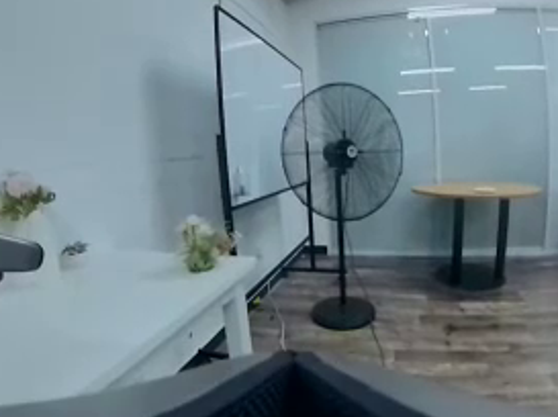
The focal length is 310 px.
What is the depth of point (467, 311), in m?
1.791
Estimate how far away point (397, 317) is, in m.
1.827
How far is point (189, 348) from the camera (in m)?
1.414
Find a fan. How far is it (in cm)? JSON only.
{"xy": [340, 137], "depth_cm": 179.9}
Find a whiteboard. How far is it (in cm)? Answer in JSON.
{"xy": [262, 86], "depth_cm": 162.7}
